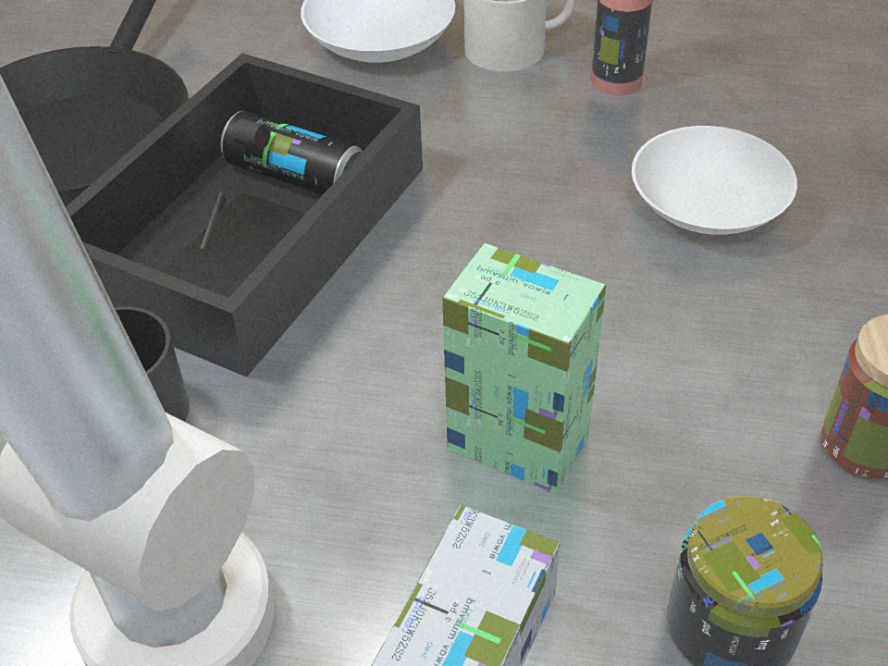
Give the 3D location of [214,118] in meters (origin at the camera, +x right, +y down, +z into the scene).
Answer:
(-0.221, -0.206, 1.079)

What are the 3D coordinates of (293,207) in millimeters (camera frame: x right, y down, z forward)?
(-141, -118, 1054)

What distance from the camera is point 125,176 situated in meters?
0.99

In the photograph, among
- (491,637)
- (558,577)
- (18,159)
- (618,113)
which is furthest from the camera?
(618,113)

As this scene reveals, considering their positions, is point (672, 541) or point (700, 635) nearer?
point (700, 635)

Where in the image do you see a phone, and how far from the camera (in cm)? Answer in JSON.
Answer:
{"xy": [234, 244], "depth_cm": 100.8}

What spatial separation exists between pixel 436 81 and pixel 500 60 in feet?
0.24

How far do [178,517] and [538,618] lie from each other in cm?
25.9

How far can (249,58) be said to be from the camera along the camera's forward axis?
109.8 centimetres

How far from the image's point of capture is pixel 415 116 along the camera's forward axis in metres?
1.04

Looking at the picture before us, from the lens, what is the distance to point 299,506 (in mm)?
826

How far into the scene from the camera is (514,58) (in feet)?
3.92

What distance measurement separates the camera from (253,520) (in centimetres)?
81.9

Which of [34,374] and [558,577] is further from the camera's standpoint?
[558,577]

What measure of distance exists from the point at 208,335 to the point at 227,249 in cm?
13.1

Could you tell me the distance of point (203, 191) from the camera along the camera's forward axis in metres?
1.07

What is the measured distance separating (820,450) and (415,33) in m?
0.66

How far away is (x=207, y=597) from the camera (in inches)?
27.83
